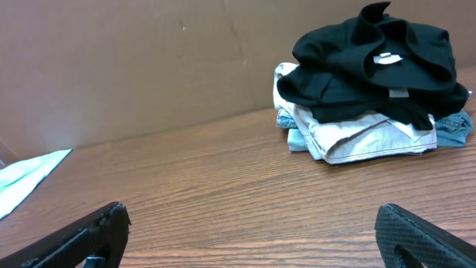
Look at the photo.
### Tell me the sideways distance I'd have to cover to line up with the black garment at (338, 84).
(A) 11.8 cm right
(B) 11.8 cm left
A

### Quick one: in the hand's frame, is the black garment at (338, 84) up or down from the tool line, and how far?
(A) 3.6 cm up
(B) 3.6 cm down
B

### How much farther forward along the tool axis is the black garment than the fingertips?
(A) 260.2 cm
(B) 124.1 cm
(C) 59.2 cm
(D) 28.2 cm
D

